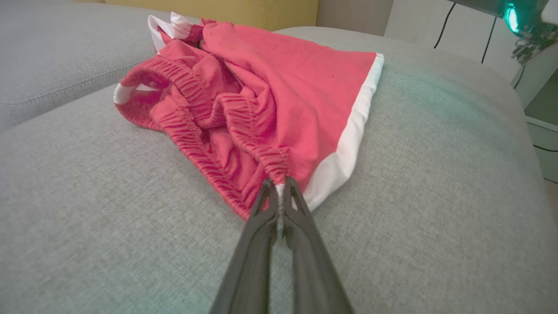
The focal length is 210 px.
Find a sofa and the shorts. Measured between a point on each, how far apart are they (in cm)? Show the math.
Sofa: at (436, 175), depth ≈ 15.3 cm
Shorts: at (283, 87), depth ≈ 13.8 cm
Gap in the image plane ≈ 12.5 cm
Depth gap = 15.3 − 13.8 = 1.5 cm
Distance = √(gap in the image plane² + depth gap²) = √(12.5² + 1.5²) = 12.6 cm
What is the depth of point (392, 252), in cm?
11.1
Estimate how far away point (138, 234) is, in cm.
10.6
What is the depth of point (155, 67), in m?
0.135
